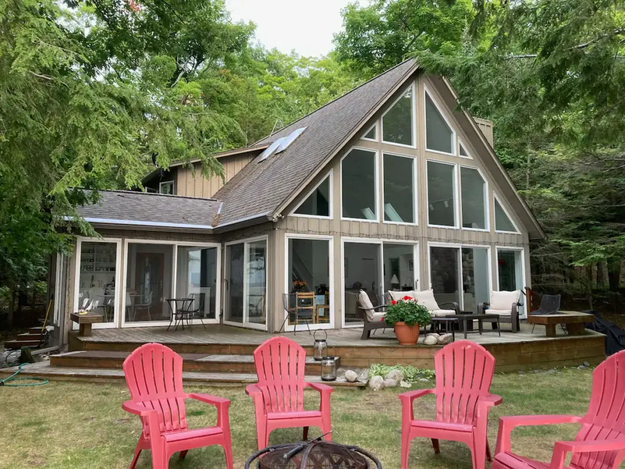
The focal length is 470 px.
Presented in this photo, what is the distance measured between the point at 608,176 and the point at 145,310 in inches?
501

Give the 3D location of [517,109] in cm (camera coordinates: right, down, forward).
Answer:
(302, -185, 700)

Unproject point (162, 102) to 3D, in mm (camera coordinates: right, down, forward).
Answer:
(-1646, -1446, 5188)

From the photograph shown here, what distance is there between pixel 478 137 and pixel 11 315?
13.7m

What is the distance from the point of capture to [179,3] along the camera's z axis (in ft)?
19.5

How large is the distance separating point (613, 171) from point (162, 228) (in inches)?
477

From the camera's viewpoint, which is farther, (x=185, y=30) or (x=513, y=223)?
(x=513, y=223)

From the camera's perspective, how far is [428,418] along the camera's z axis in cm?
484

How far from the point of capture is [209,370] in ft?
21.8

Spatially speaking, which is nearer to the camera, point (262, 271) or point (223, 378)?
point (223, 378)

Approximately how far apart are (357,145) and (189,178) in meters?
5.69

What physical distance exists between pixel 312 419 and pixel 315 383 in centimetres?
31

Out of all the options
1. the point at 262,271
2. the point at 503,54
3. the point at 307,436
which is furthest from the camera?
the point at 262,271

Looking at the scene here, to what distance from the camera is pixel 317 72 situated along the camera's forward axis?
82.5ft

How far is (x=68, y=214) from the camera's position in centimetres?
732

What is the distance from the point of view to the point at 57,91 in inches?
190

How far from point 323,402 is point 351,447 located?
1136 mm

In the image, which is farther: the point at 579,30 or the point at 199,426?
the point at 579,30

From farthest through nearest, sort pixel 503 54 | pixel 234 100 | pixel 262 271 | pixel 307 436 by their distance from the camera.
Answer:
pixel 234 100 → pixel 262 271 → pixel 503 54 → pixel 307 436

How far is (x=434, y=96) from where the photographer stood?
11.4 metres

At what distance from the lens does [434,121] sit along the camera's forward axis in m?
11.4

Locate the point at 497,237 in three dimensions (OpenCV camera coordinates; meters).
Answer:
(4.58, 0.08, 11.75)

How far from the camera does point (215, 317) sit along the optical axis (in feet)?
35.2
